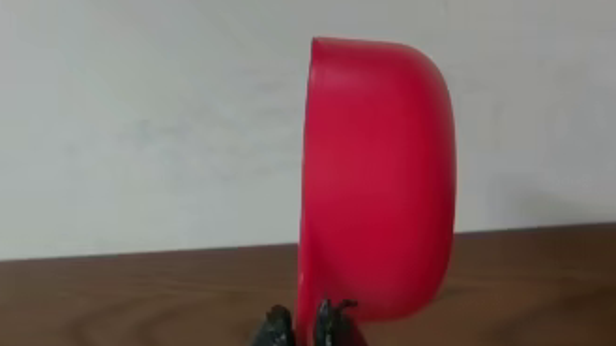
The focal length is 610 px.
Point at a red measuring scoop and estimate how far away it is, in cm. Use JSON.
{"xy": [379, 150], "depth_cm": 10.3}
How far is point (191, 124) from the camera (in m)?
0.541
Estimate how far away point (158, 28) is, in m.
0.496
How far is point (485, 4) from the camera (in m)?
0.410
